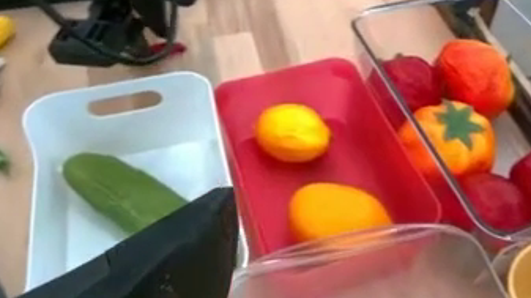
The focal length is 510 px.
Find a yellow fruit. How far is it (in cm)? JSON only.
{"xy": [293, 131], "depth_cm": 43.1}
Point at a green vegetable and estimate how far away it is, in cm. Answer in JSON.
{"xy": [122, 191], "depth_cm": 38.2}
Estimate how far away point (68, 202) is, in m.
0.413
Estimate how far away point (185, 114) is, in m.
0.441
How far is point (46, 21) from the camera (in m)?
0.573
